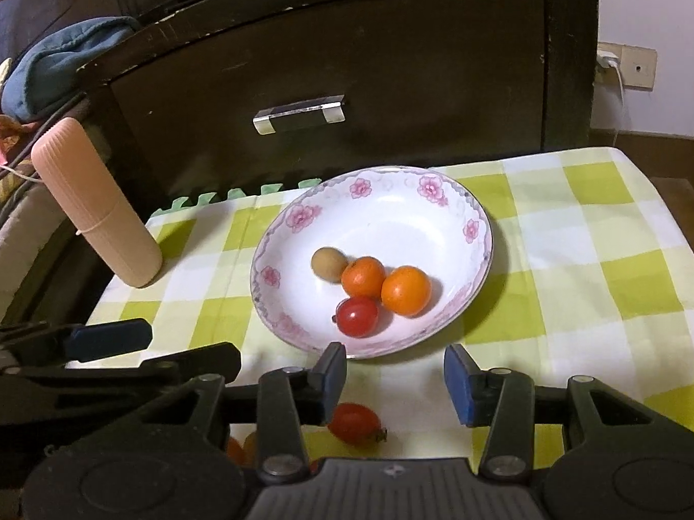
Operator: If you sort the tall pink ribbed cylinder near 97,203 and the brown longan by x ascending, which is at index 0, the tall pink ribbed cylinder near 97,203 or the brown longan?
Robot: the tall pink ribbed cylinder
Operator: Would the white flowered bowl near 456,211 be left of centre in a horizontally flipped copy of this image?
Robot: yes
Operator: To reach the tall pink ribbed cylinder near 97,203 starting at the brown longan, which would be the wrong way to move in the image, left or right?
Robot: right
